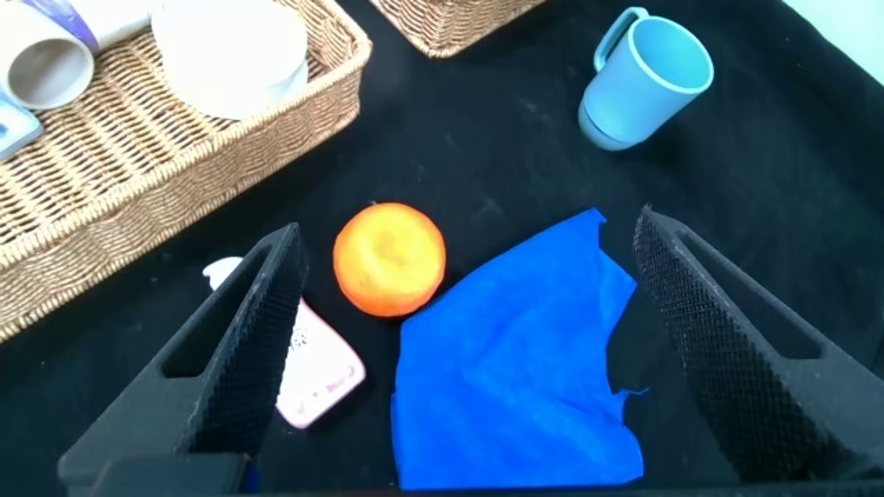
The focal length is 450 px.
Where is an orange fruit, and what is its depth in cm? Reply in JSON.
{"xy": [388, 243], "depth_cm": 27.7}
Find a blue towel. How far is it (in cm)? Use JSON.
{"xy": [507, 409], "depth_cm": 27.5}
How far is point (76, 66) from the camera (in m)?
0.301
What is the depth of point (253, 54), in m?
0.310
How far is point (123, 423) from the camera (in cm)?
6.4
